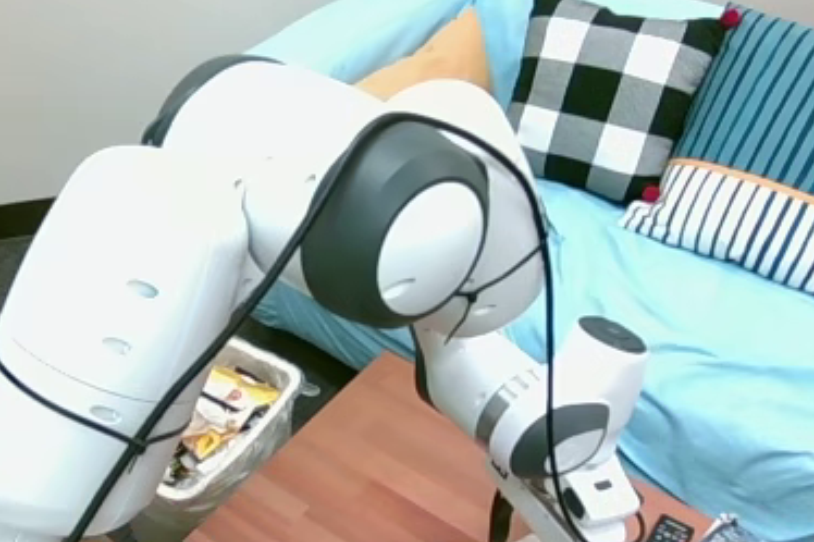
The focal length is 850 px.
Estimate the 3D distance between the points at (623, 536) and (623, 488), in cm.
4.8
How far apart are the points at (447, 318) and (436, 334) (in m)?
0.160
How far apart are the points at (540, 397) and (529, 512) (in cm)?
22.3
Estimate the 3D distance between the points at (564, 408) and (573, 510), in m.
0.142
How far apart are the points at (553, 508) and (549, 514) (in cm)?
0.9
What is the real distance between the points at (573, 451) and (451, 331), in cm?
21.7
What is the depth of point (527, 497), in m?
0.926
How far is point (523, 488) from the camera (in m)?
0.932
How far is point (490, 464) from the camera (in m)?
0.985
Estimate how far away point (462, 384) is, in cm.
78.9
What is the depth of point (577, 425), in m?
0.741
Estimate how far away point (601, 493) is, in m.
0.830
